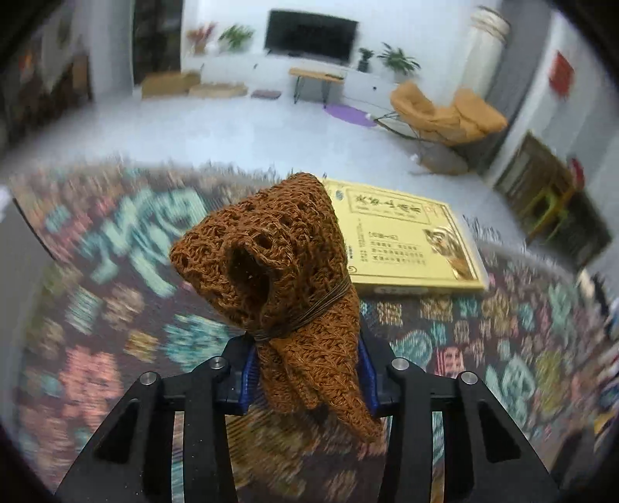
In this picture, how far from the camera is pixel x=115, y=150?
Answer: The photo places pixel x=115, y=150 at a depth of 112.4 cm.
Tell me which of pixel x=415, y=323 and pixel x=459, y=247 sits nearer to the lens.
Answer: Between pixel x=415, y=323 and pixel x=459, y=247, the one that comes first in depth is pixel x=415, y=323.
Estimate the camera's range to pixel x=261, y=351.
Answer: Pixel x=261, y=351 has a depth from the camera of 8.8 cm.
What depth would a depth sensor at the camera report for pixel x=419, y=200?
Answer: The depth of pixel x=419, y=200 is 24.3 cm.
